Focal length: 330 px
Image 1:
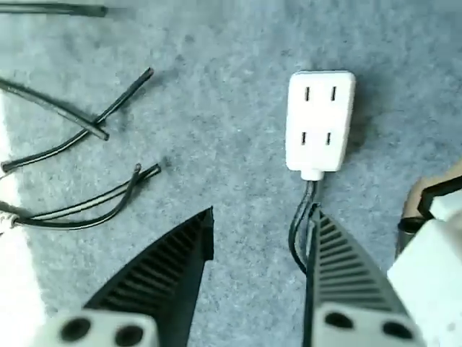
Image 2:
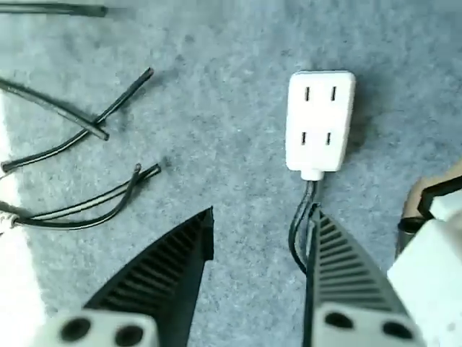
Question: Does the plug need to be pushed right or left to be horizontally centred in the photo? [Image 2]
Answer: left

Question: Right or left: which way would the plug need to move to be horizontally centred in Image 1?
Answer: left

